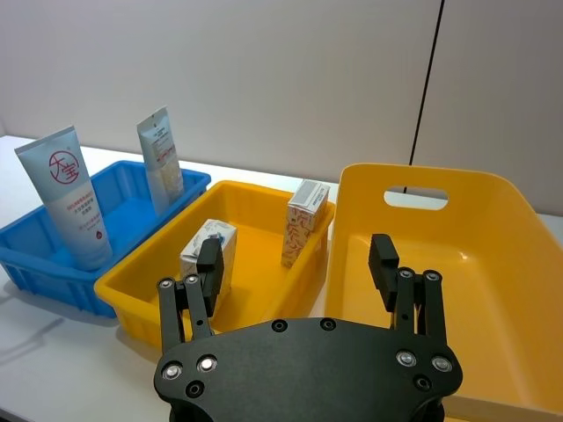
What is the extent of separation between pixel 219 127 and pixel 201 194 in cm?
17.6

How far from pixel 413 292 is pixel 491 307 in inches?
11.54

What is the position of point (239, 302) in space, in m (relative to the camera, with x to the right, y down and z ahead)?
(-0.049, 0.106, 0.391)

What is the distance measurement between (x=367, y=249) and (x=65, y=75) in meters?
0.63

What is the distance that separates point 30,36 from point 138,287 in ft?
1.82

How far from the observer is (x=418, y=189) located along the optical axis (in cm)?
58.3

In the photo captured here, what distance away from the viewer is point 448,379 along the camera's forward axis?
0.10m

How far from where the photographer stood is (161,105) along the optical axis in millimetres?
620

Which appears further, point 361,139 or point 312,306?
point 361,139

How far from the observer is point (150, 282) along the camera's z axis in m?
0.39

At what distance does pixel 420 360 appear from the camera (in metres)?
0.11

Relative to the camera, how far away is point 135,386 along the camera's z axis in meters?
0.32

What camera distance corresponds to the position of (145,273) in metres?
0.38

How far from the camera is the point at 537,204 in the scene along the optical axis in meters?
0.52

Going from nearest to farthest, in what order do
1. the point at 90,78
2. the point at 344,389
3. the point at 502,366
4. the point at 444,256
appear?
the point at 344,389, the point at 502,366, the point at 444,256, the point at 90,78

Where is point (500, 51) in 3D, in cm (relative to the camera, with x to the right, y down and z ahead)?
(26.8, -19.4, 42.0)

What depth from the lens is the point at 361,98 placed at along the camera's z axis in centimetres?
50.4

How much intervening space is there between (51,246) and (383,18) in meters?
0.53

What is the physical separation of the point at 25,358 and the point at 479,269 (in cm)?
51.0

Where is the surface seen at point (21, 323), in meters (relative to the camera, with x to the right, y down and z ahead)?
(-0.289, 0.126, 0.378)

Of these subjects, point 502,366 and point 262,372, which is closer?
point 262,372

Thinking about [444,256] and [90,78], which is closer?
[444,256]

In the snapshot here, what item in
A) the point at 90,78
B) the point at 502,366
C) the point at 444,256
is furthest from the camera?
the point at 90,78
